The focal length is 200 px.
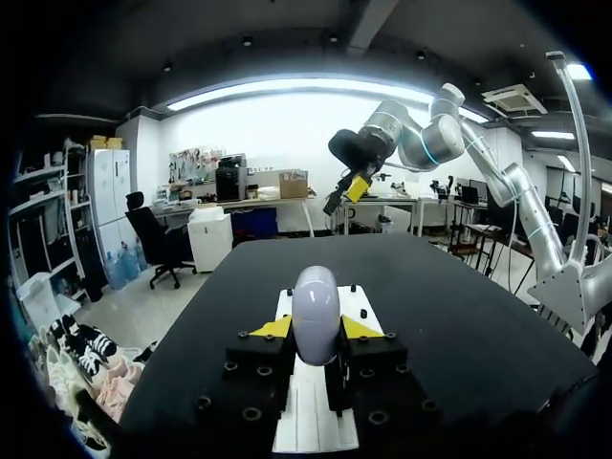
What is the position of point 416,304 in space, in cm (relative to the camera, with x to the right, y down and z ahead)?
(17.8, 11.8, 33.1)

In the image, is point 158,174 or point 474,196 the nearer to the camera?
point 474,196

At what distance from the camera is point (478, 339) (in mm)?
212

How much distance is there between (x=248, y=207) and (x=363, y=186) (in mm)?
2739

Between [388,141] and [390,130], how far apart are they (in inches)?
1.13

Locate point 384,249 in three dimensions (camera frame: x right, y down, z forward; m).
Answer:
(0.206, 0.026, 0.622)

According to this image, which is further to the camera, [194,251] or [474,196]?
[474,196]

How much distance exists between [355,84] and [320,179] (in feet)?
5.314

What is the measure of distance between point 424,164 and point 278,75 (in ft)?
9.280

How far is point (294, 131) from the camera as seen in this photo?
281.0 centimetres

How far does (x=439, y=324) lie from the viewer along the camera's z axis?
0.269 m

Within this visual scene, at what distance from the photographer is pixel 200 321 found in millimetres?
290

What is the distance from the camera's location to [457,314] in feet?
0.936

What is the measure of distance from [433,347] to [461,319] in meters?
0.095

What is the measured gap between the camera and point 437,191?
2752 mm

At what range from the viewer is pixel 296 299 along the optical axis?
9.9 centimetres

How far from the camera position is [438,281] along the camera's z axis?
0.403 metres

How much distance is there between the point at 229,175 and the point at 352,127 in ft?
6.653

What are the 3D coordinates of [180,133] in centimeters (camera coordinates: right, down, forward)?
(-249.4, -191.9, 257.4)

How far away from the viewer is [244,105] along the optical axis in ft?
8.563

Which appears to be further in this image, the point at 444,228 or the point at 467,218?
the point at 444,228

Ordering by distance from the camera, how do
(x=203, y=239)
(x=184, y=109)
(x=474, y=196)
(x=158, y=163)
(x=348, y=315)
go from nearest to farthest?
1. (x=348, y=315)
2. (x=203, y=239)
3. (x=474, y=196)
4. (x=184, y=109)
5. (x=158, y=163)

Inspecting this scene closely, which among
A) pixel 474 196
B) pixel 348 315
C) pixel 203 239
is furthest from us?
pixel 474 196
